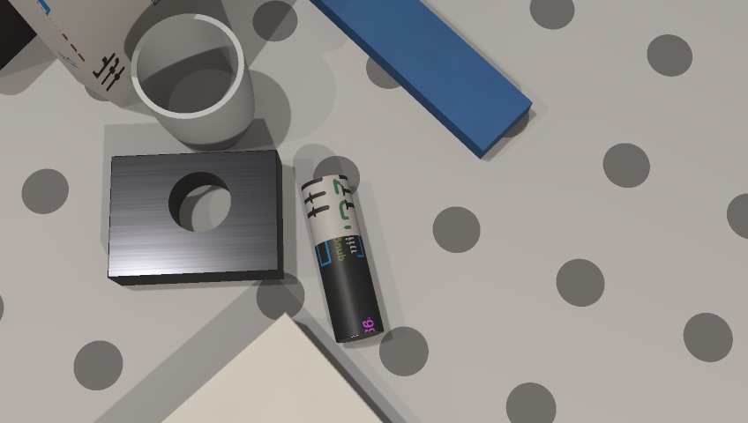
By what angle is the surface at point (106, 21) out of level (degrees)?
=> 90°
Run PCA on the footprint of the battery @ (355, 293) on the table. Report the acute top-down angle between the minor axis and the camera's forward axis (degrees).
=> 77°
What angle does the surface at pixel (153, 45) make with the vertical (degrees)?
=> 0°
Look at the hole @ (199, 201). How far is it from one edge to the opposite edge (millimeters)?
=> 27 millimeters
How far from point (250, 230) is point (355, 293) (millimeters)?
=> 52 millimeters
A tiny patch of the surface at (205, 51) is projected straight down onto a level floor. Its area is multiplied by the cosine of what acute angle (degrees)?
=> 87°
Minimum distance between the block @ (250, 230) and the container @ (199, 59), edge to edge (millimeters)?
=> 5 millimeters
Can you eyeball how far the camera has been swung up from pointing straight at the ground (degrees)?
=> 14°
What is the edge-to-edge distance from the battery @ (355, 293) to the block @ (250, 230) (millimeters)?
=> 9 millimeters
